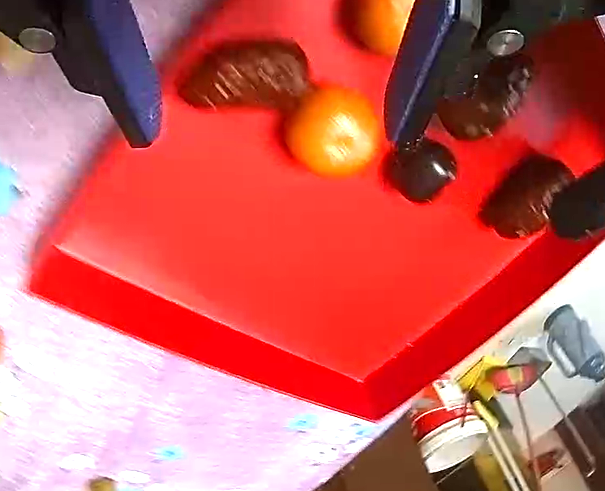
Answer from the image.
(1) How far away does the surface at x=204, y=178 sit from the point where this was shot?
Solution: 20.2 cm
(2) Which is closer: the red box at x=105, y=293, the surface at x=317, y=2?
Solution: the surface at x=317, y=2
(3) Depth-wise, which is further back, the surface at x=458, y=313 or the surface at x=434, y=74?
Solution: the surface at x=458, y=313
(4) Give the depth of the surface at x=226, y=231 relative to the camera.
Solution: 22.2 cm
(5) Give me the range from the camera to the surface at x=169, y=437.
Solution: 32.4 cm
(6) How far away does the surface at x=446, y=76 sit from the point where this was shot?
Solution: 9.1 cm
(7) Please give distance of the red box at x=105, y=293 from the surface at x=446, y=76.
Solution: 17.0 cm
